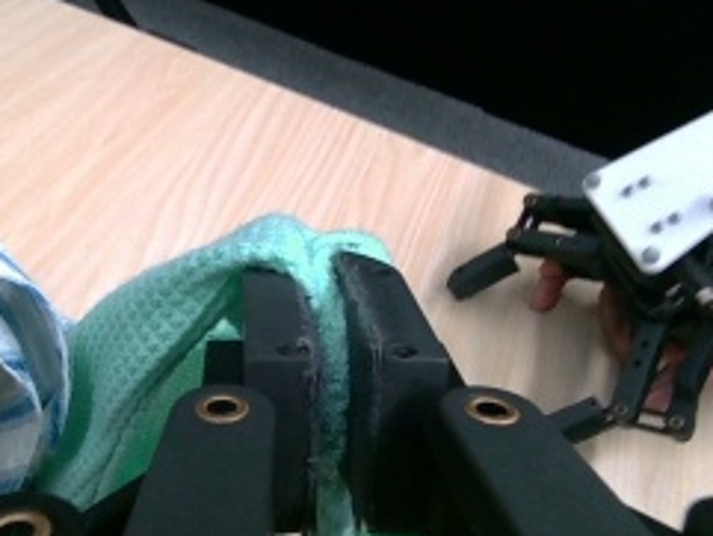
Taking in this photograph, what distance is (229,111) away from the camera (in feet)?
1.490

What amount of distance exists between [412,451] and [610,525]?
0.027 meters

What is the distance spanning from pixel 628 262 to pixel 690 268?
37 millimetres

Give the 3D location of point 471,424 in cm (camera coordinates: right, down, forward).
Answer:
(1.2, 1.7, 7.1)

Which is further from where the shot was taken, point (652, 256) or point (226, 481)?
point (652, 256)

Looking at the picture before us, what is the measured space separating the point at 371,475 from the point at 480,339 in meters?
0.308

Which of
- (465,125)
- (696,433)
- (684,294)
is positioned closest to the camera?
(684,294)

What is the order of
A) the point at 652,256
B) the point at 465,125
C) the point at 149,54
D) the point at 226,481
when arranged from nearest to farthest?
the point at 226,481 < the point at 652,256 < the point at 149,54 < the point at 465,125

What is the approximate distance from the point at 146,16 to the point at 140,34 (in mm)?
1274

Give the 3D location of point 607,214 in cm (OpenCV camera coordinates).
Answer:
(10.7, -2.3, 29.5)

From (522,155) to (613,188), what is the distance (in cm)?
133.7

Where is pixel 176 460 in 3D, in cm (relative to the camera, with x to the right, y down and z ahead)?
(-1.8, 1.9, 6.1)

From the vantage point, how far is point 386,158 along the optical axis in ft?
1.520

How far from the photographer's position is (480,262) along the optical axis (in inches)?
14.87

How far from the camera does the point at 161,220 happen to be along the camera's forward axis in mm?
373

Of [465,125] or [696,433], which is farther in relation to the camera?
[465,125]

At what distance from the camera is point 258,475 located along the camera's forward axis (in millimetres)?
60

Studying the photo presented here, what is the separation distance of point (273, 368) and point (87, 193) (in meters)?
0.335

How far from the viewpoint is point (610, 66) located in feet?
3.471

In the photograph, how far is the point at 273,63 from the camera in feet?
5.244

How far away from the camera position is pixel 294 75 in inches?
62.51

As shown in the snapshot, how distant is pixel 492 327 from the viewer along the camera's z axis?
391 millimetres

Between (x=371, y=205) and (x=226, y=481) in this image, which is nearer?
(x=226, y=481)
